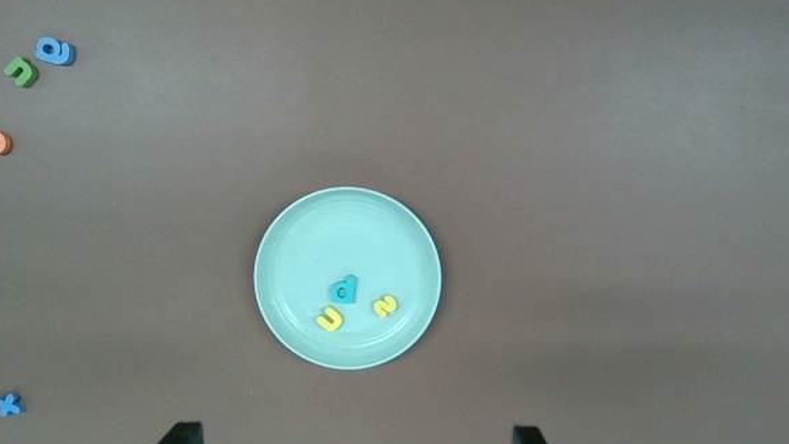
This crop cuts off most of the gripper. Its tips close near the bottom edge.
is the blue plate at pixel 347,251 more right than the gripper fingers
no
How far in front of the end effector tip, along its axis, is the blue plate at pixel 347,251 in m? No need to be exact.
approx. 0.41 m
